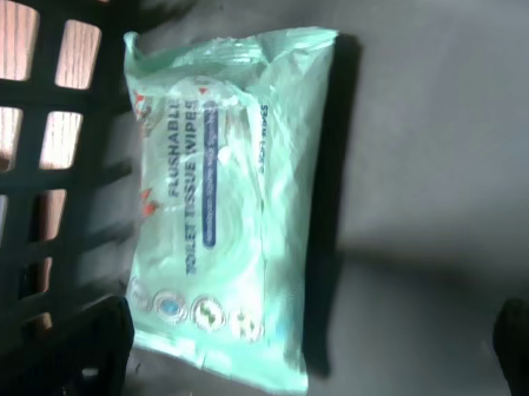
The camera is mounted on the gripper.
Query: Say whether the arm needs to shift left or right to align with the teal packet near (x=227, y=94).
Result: Left
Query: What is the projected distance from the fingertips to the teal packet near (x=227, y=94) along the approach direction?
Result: 4.7 cm
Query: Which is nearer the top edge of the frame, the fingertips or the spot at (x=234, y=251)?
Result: The spot at (x=234, y=251)
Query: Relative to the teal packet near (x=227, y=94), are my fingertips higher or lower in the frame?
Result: Lower
